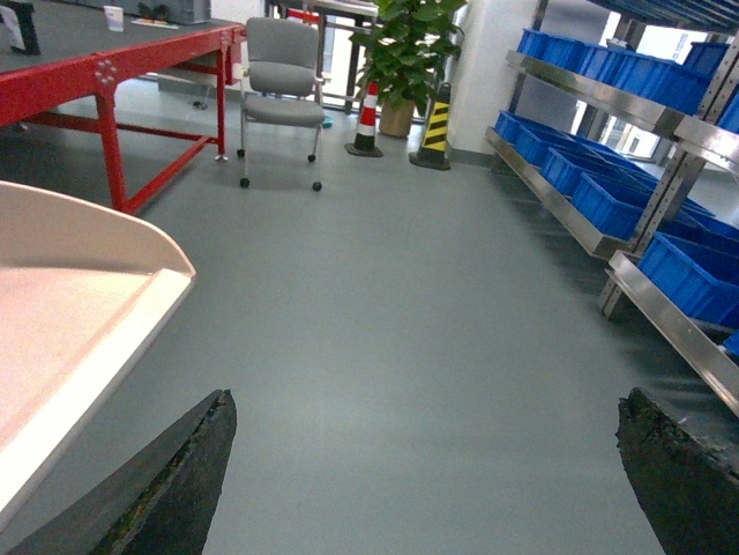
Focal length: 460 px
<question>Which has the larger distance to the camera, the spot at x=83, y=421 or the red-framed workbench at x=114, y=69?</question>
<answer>I think the red-framed workbench at x=114, y=69.</answer>
